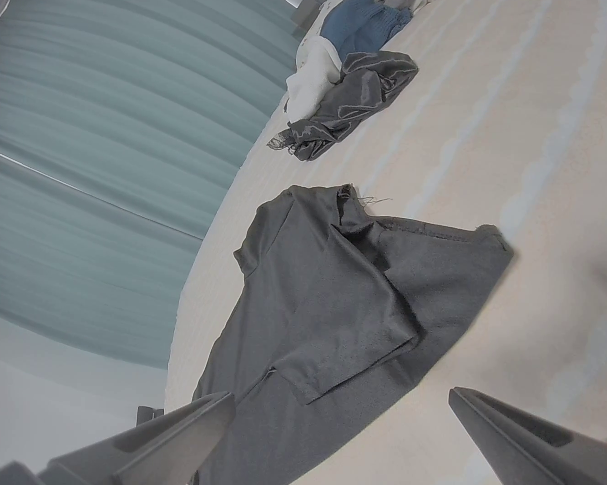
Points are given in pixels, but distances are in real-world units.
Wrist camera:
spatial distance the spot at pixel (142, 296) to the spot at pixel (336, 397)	219.5 cm
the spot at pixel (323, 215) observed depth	28.2 cm
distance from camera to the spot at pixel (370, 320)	14.7 cm
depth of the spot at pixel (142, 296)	180.3 cm
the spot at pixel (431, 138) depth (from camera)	19.0 cm
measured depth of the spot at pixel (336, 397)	15.4 cm
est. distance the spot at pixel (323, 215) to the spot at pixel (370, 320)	16.0 cm
